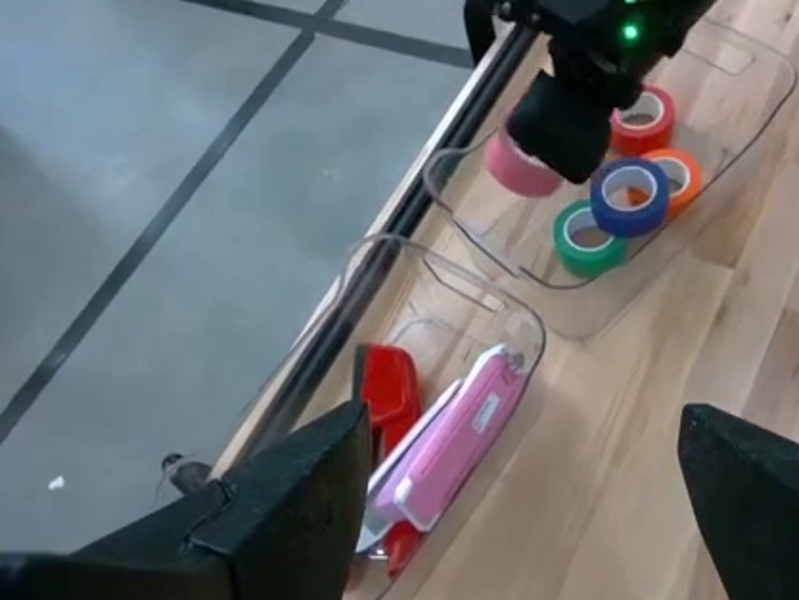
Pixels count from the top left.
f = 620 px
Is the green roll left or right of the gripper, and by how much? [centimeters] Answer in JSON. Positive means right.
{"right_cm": 8.6}
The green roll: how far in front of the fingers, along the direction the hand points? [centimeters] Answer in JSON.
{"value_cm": 41.2}
